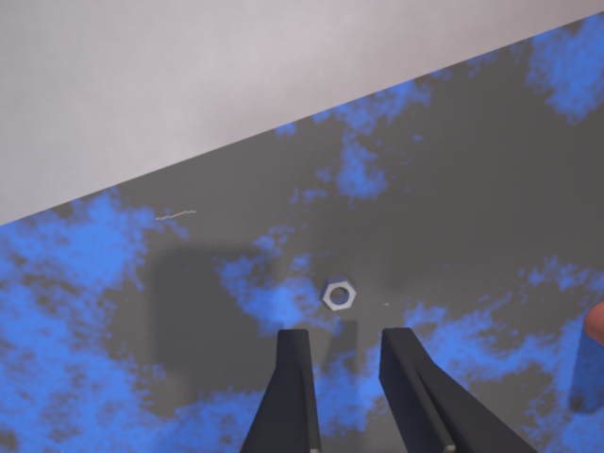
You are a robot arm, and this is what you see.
Question: Checking: how far is the spot at (494, 301) from my camera right now in centimeters?
Answer: 15.6 centimetres.

Question: Which is the far one, the spot at (482, 36) or the spot at (489, 221)?
Answer: The spot at (482, 36).

Question: The spot at (116, 220) and the spot at (58, 124): which is further from the camera?
Answer: The spot at (58, 124).

Question: Find the distance between the nut at (341, 300) and the camera. In centimeters, please.
Answer: 14.7 centimetres.

Question: does the spot at (230, 331) exceed 20 centimetres in distance from the camera
(yes/no)
Answer: No.

Question: How far from the camera would you say the spot at (86, 233) is in centimeters?
Answer: 13.3 centimetres.

Question: Compute the norm of the vector from the spot at (494, 301) to the nut at (341, 300). In centimeters, please.
Answer: 7.5 centimetres.

